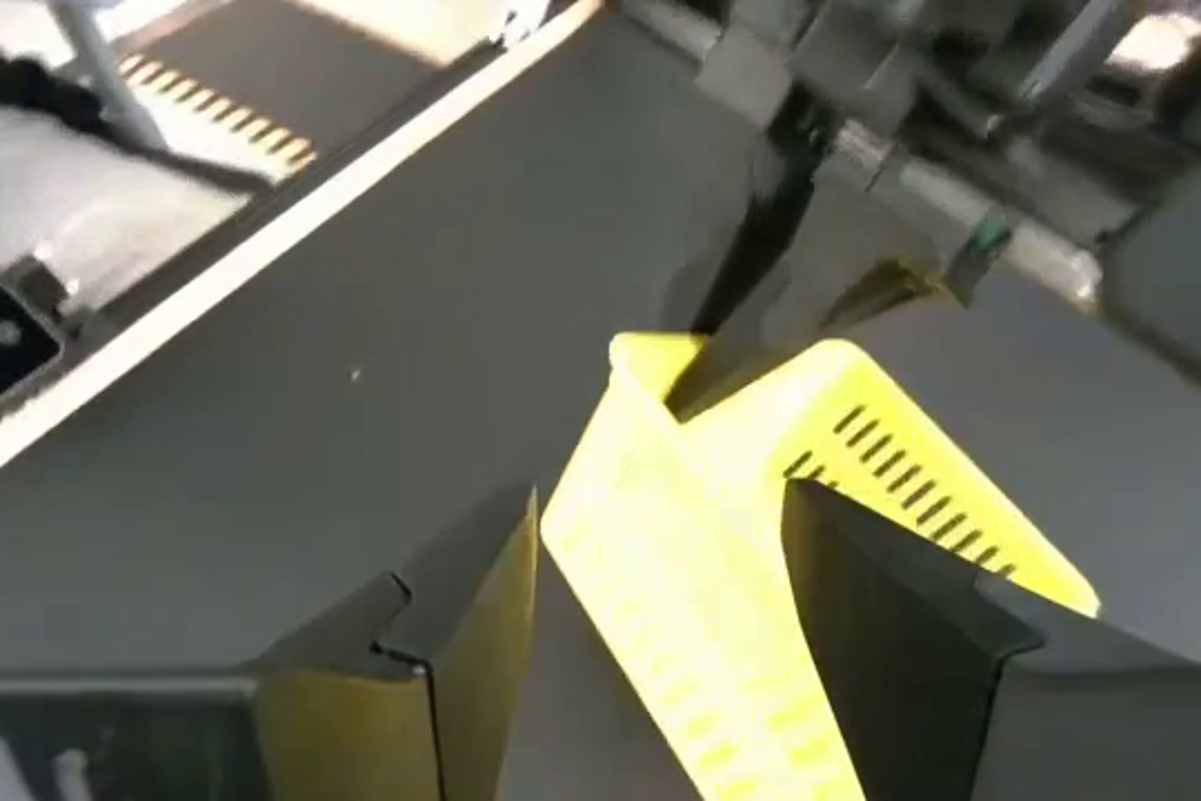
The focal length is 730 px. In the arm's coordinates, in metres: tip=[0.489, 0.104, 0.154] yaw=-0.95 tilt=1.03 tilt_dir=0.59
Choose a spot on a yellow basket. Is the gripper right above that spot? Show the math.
Yellow basket: at (666, 503)
Going straight down, the gripper lands at: (626, 760)
Gap right in the image ≈ 0.003 m
Gap up in the image ≈ 0.028 m
Image right, in the arm's axes = (cos(yaw), sin(yaw)) = (cos(-0.95), sin(-0.95)) = (0.582, -0.813)
Image up, in the arm's axes = (-sin(yaw), cos(yaw)) = (0.813, 0.582)
Move = gap right × image right + gap up × image up = 0.003 × (0.582, -0.813) + 0.028 × (0.813, 0.582) = (0.025, 0.014) m
Goal = tip + move = (0.489, 0.104) + (0.025, 0.014) = (0.514, 0.118) m
Distance to move = √(0.025² + 0.014²) = 0.029 m
Lined up (within 0.02 m)? 0.029 ≥ 0.02, so no
